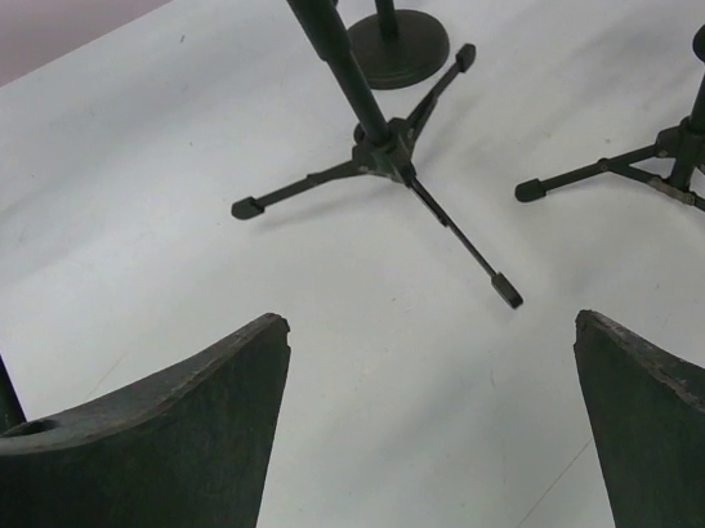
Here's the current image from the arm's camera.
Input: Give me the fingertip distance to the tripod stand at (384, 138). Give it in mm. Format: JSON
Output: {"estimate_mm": 215}
